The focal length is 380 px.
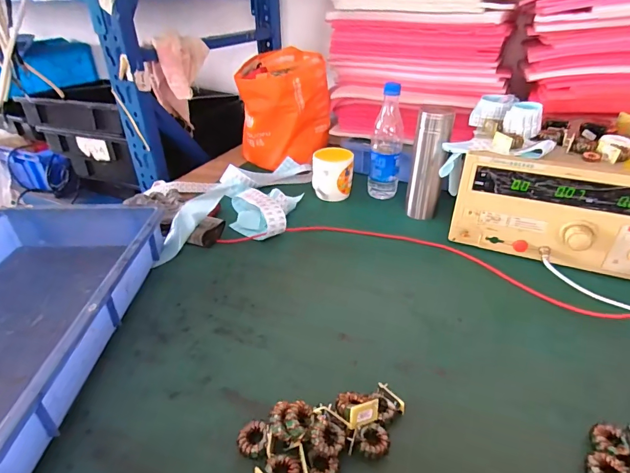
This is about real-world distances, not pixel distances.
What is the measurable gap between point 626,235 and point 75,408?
747 millimetres

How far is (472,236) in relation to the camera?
654 millimetres

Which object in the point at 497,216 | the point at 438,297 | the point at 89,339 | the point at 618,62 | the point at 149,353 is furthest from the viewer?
the point at 618,62

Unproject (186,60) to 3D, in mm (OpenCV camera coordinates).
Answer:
(-288, -393, 861)

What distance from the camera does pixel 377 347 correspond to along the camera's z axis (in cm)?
48.4

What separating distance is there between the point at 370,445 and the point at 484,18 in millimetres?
784

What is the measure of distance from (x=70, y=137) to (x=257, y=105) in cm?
56.0

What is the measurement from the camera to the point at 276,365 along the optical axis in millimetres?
464

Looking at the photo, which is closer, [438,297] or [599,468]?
[599,468]

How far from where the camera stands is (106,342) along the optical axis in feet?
1.57

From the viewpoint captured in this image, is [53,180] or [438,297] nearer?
[438,297]

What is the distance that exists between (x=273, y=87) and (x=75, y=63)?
111.6cm

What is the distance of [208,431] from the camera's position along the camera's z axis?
1.300ft

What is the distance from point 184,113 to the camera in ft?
3.26

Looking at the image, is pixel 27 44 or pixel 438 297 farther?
pixel 27 44

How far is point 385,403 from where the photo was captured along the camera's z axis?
0.41 meters

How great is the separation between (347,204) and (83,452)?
0.60 meters

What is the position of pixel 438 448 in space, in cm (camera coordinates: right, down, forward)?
(12.1, 20.9, 38.0)

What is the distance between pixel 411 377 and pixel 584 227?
0.36 m

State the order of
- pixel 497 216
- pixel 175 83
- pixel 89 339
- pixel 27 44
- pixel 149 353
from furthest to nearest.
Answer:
pixel 27 44, pixel 175 83, pixel 497 216, pixel 149 353, pixel 89 339

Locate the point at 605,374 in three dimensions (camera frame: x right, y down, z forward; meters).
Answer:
(0.343, 0.163, 0.454)

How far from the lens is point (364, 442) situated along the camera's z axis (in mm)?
372

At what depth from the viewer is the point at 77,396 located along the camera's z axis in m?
0.42
